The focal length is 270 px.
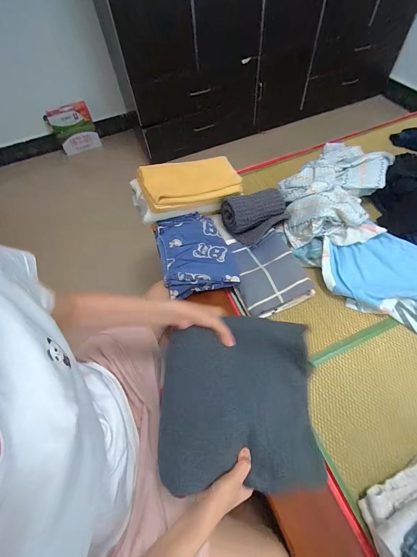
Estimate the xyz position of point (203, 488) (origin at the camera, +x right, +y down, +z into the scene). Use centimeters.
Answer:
(-0.8, 31.6, 40.2)

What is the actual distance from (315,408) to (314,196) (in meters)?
0.581

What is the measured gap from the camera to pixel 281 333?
0.473 metres

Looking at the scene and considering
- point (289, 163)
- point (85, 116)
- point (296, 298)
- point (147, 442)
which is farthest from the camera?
point (85, 116)

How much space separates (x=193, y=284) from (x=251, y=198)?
329mm

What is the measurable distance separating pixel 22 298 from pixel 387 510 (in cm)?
68.5

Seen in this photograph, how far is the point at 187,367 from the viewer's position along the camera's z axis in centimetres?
49.4

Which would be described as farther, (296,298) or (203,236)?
(203,236)

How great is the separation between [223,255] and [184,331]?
0.340m

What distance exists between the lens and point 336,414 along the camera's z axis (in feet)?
2.021

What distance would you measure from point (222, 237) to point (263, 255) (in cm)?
14.3

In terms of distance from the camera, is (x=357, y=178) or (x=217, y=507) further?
(x=357, y=178)

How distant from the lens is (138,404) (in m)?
0.574

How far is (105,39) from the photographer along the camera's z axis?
1312 mm

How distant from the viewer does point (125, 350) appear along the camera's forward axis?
1.971ft

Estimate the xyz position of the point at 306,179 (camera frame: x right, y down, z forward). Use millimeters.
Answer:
(320, -322, 867)

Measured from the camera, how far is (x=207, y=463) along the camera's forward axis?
418 millimetres

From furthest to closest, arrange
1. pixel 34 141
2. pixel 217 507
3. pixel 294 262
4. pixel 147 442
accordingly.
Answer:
pixel 34 141 → pixel 294 262 → pixel 147 442 → pixel 217 507

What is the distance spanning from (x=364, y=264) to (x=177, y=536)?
0.757 m

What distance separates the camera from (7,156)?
74.11 inches

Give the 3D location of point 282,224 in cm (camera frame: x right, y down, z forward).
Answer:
(23.6, -17.0, 84.4)

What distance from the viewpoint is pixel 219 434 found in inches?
17.25

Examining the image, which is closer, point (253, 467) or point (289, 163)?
point (253, 467)
